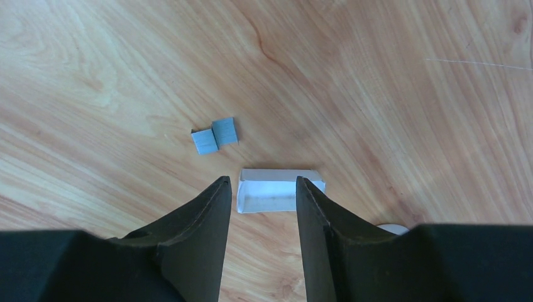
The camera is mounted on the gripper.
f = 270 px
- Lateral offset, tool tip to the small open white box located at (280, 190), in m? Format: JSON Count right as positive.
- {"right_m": 0.017}
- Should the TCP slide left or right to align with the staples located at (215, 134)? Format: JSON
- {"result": "left"}
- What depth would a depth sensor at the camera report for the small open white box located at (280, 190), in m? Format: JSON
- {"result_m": 0.184}
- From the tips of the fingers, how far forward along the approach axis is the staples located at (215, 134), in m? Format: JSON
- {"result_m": 0.029}
